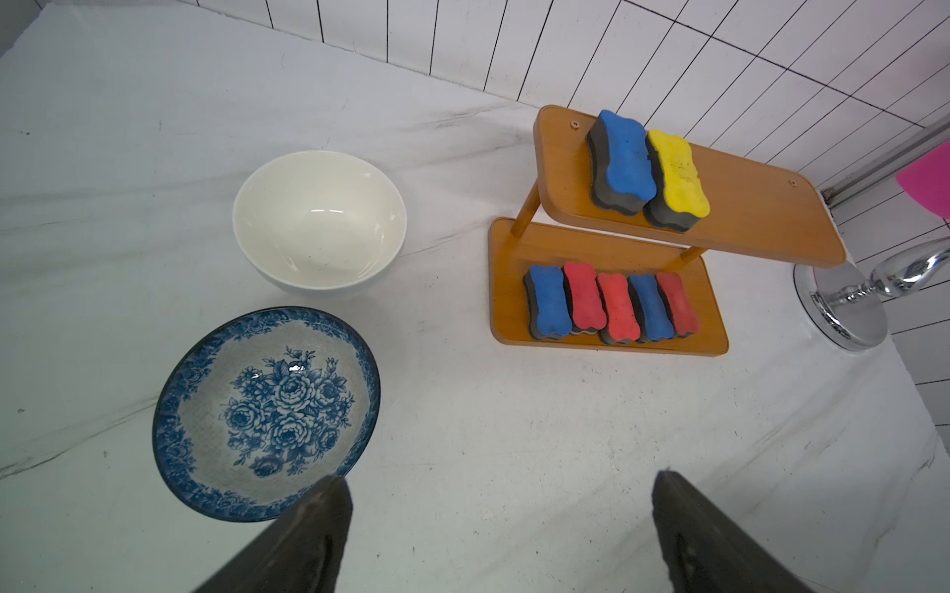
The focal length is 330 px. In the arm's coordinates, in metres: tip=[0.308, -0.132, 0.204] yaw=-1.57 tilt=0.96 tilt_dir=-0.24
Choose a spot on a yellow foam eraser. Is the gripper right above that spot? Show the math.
Yellow foam eraser: at (676, 174)
Spot straight below the gripper: (413, 476)
Gap right in the image ≈ 0.140 m
Gap up in the image ≈ 0.175 m
Image right, in the arm's axes = (cos(yaw), sin(yaw)) = (cos(-1.57), sin(-1.57)) = (0.001, -1.000)
Image up, in the arm's axes = (-sin(yaw), cos(yaw)) = (1.000, 0.001)
Move = gap right * image right + gap up * image up = 0.140 * (0.001, -1.000) + 0.175 * (1.000, 0.001) = (0.175, -0.140) m
Target = tip + move = (0.308, -0.132) + (0.175, -0.140) = (0.483, -0.272) m
Length of the move = sqrt(0.175^2 + (-0.140)^2) = 0.224 m
Lined up (within 0.02 m)? 0.224 >= 0.02, so no
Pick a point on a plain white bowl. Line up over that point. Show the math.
Plain white bowl: at (318, 220)
Spot straight below the gripper: (413, 476)
Gap right in the image ≈ -0.106 m
Gap up in the image ≈ 0.196 m
Image right, in the arm's axes = (cos(yaw), sin(yaw)) = (cos(-1.57), sin(-1.57)) = (0.001, -1.000)
Image up, in the arm's axes = (-sin(yaw), cos(yaw)) = (1.000, 0.001)
Move = gap right * image right + gap up * image up = -0.106 * (0.001, -1.000) + 0.196 * (1.000, 0.001) = (0.196, 0.106) m
Target = tip + move = (0.308, -0.132) + (0.196, 0.106) = (0.504, -0.026) m
Length of the move = sqrt(0.196^2 + 0.106^2) = 0.223 m
Lined up before the move (within 0.02 m)? 0.223 >= 0.02, so no
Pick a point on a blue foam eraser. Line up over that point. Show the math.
Blue foam eraser: at (625, 156)
Spot straight below the gripper: (413, 476)
Gap right in the image ≈ 0.101 m
Gap up in the image ≈ 0.180 m
Image right, in the arm's axes = (cos(yaw), sin(yaw)) = (cos(-1.57), sin(-1.57)) = (0.001, -1.000)
Image up, in the arm's axes = (-sin(yaw), cos(yaw)) = (1.000, 0.001)
Move = gap right * image right + gap up * image up = 0.101 * (0.001, -1.000) + 0.180 * (1.000, 0.001) = (0.180, -0.101) m
Target = tip + move = (0.308, -0.132) + (0.180, -0.101) = (0.488, -0.233) m
Length of the move = sqrt(0.180^2 + (-0.101)^2) = 0.206 m
Lined up before the move (within 0.02 m)? 0.206 >= 0.02, so no
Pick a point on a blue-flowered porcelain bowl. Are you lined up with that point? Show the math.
Blue-flowered porcelain bowl: at (267, 410)
Spot straight below the gripper: (413, 476)
Gap right in the image ≈ -0.107 m
Gap up in the image ≈ 0.040 m
Image right, in the arm's axes = (cos(yaw), sin(yaw)) = (cos(-1.57), sin(-1.57)) = (0.001, -1.000)
Image up, in the arm's axes = (-sin(yaw), cos(yaw)) = (1.000, 0.001)
Move = gap right * image right + gap up * image up = -0.107 * (0.001, -1.000) + 0.040 * (1.000, 0.001) = (0.040, 0.107) m
Target = tip + move = (0.308, -0.132) + (0.040, 0.107) = (0.348, -0.025) m
Length of the move = sqrt(0.040^2 + 0.107^2) = 0.114 m
Lined up (within 0.02 m)? 0.114 >= 0.02, so no
